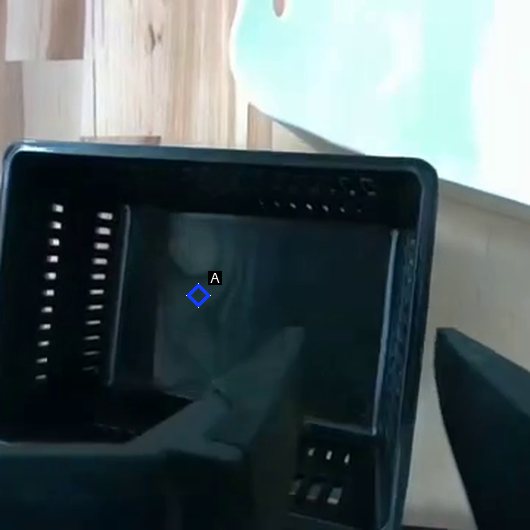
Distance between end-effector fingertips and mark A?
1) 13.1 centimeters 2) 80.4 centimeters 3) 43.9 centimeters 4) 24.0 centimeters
1
